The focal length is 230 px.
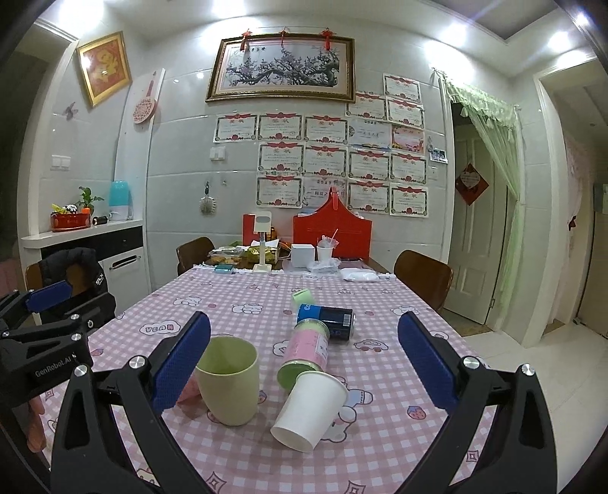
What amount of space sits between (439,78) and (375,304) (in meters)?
1.76

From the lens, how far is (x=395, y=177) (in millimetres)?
1354

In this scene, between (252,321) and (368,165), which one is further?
(368,165)

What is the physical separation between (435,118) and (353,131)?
0.65 metres

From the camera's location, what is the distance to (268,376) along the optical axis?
33.6 centimetres

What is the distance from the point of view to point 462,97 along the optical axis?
46.87 inches

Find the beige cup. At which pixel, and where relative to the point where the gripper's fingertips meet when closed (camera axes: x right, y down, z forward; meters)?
(230, 380), offset (-0.074, 0.097, 0.071)

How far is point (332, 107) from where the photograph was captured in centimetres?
127.8

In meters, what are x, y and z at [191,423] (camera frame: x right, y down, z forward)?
(-0.144, 0.227, 0.213)

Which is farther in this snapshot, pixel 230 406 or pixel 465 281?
pixel 465 281

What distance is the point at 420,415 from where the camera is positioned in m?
0.24

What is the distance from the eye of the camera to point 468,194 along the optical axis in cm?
188.5

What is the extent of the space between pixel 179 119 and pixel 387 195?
1.49 m

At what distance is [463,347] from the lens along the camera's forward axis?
383 millimetres

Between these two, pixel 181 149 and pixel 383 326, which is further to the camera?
pixel 181 149

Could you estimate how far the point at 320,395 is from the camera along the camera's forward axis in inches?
8.99

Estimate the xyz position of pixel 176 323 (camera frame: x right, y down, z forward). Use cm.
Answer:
(-28.8, 17.3, 45.9)

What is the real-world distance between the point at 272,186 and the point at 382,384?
1.24m
